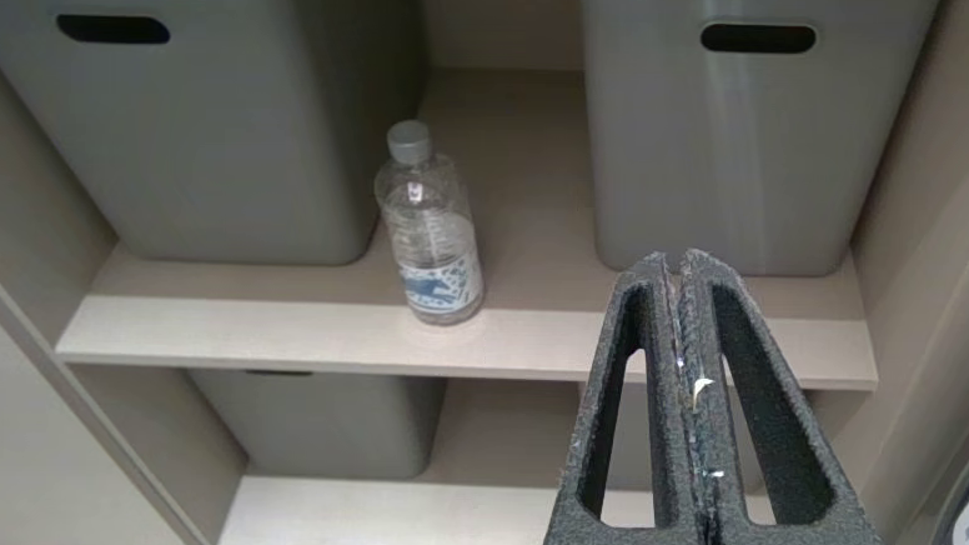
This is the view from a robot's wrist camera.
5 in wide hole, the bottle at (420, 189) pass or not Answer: Yes.
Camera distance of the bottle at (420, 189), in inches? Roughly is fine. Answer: ~25 in.
